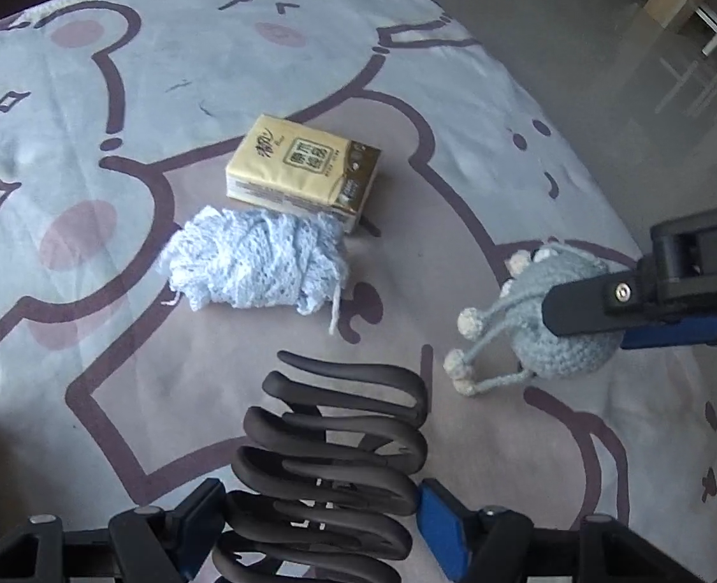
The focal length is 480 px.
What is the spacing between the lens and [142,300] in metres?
0.218

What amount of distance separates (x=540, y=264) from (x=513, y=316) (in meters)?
0.023

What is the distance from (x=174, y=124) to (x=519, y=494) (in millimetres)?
296

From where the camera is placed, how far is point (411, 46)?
14.82 inches

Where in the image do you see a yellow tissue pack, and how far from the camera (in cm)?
(304, 171), 24.2 cm

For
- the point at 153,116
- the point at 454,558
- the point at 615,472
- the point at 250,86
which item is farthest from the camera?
the point at 250,86

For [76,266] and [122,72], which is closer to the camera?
[76,266]

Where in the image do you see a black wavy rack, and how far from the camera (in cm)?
[329, 487], 13.2 cm

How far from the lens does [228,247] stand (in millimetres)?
198

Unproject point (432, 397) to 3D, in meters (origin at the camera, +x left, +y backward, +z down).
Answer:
(-0.037, -0.231, 0.052)

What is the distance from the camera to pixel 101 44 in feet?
1.012

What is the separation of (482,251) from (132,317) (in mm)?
198

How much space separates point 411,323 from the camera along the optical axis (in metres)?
0.246

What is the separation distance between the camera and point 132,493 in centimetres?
17.6

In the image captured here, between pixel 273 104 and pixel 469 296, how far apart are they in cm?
17.8

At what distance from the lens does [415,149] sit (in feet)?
1.013

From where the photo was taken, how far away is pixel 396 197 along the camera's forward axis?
0.284 m

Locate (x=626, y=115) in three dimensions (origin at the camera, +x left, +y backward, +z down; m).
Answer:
(-0.446, -0.671, -0.313)

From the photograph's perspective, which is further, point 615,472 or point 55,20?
point 55,20

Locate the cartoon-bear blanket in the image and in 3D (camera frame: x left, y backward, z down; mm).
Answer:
[68, 124], at (188, -263, -122)
